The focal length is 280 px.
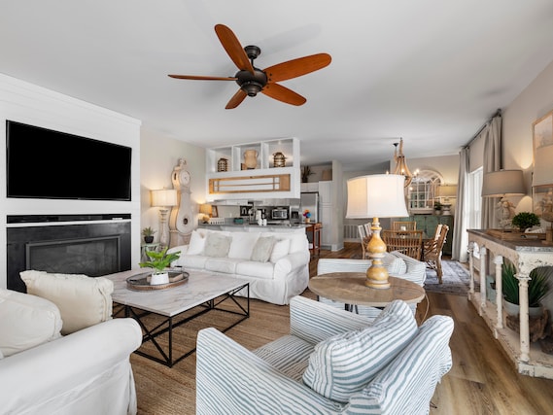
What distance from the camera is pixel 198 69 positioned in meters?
2.78

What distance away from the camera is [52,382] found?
111 cm

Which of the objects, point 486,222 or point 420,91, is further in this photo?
point 486,222

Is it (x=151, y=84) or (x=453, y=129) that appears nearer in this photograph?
(x=151, y=84)

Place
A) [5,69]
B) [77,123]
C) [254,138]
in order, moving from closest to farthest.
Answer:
[5,69] < [77,123] < [254,138]

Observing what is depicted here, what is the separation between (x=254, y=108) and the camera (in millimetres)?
3826

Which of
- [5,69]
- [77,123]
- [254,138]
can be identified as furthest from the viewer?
[254,138]

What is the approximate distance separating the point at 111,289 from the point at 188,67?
2216 millimetres

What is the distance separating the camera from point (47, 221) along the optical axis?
10.7ft

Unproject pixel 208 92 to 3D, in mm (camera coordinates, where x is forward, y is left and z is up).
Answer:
(3309, 815, 1371)

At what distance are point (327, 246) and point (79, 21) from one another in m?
7.05

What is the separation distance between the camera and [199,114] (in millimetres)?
4053

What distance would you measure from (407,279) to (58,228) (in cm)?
389

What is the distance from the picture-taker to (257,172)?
221 inches

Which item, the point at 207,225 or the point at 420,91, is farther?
the point at 207,225

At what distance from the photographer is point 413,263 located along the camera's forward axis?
238cm

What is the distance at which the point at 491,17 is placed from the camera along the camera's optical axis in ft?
6.78

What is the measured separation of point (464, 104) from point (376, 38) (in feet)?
7.25

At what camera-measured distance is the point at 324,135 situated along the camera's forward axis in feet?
17.2

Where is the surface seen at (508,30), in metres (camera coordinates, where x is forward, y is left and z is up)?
(2.22, -1.83, 1.40)

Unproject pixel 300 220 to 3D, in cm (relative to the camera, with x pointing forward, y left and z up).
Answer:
(765, -66, -35)

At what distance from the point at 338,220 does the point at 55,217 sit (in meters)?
6.60

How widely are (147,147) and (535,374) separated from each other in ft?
18.0
